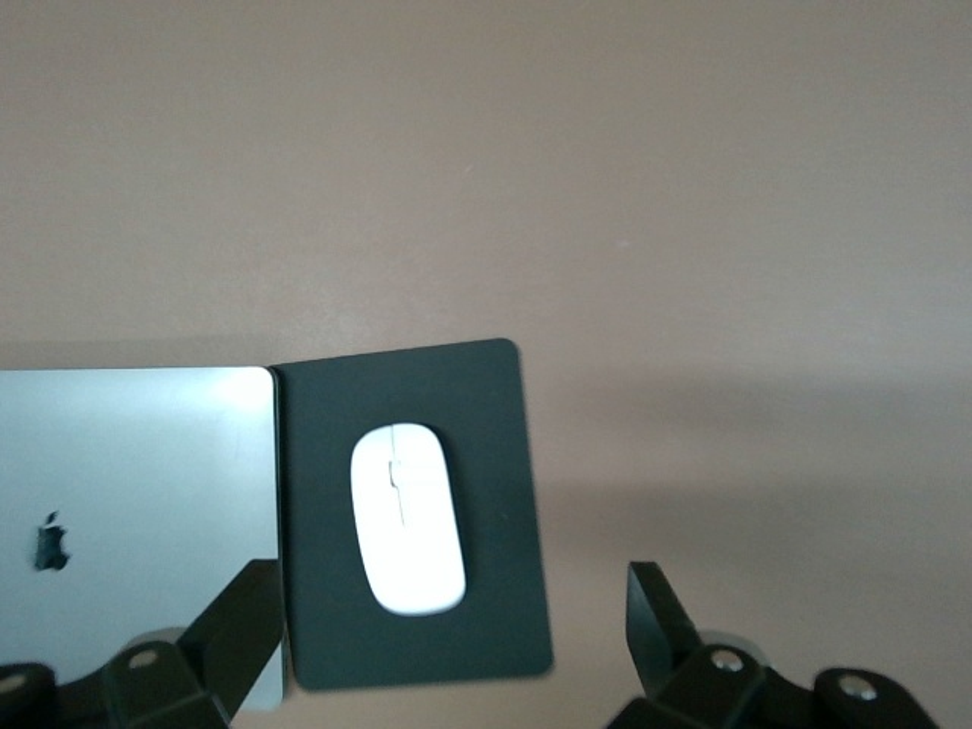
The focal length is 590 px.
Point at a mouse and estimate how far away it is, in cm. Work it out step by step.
Location: (410, 545)
Endpoints: (389, 425), (421, 615)
Apparent size = √((421 − 389)² + (615 − 425)²) = 193 px
True size ≈ 11.5 cm
Depth = focal length × true size / apparent size = 590 × 11.5 / 193 = 35.2 cm
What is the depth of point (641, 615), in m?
0.14
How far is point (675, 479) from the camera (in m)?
0.35
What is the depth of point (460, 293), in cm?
35.8
